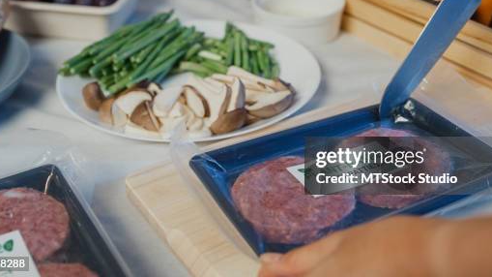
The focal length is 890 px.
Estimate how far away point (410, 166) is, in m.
0.707
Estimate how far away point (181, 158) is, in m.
0.726
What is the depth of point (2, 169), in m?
0.719
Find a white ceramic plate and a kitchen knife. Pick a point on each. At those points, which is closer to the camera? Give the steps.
White ceramic plate: pixel (282, 51), depth ≈ 94.7 cm
Kitchen knife: pixel (431, 45), depth ≈ 76.2 cm
Comparison: 76.2 < 94.7
Closer to the camera: kitchen knife
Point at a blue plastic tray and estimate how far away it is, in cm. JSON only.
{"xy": [343, 126], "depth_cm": 76.7}
